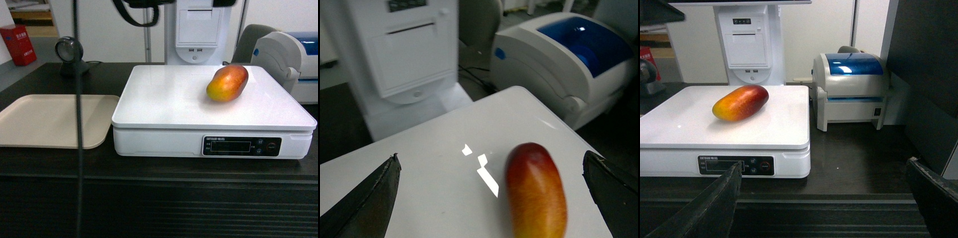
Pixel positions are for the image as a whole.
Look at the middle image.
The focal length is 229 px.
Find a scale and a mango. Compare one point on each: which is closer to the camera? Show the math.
Scale: pixel (410, 52), depth ≈ 30.6 cm
Mango: pixel (535, 193), depth ≈ 22.2 cm
Compare the depths: 22.2 < 30.6
Closer: mango
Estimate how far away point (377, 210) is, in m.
0.081
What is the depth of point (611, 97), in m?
0.421
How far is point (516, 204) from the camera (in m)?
0.225
